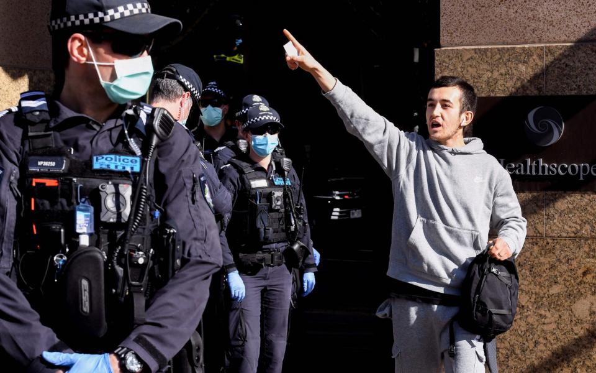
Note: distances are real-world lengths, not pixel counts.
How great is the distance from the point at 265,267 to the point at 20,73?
2.15 m

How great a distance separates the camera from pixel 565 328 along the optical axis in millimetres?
5109

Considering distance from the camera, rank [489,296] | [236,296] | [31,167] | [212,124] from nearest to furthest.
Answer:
[31,167], [489,296], [236,296], [212,124]

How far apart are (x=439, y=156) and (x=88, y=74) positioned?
6.84 feet

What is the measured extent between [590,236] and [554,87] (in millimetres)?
1078

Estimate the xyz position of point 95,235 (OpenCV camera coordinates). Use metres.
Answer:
(-0.62, 0.15, 2.21)

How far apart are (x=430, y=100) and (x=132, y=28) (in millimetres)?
2107

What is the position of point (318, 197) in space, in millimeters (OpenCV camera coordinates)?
(295, 154, 10242)

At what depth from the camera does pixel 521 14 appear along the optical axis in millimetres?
5199

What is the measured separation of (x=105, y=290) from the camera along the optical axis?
2176 mm

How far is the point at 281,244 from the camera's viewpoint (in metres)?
5.49

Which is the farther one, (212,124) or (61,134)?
(212,124)

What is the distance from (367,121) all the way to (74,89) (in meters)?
1.77

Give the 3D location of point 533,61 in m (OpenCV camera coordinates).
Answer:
(1.68, -0.89, 5.15)

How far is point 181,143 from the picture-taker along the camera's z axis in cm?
235

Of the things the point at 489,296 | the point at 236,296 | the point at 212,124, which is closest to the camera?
the point at 489,296

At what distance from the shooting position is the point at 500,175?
12.5ft

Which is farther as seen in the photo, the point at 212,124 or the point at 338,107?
the point at 212,124

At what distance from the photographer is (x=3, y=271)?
6.75 ft

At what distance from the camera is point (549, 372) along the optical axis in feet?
17.0

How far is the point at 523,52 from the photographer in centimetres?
516

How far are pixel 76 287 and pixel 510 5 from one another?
13.6ft

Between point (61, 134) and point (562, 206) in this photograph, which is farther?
point (562, 206)
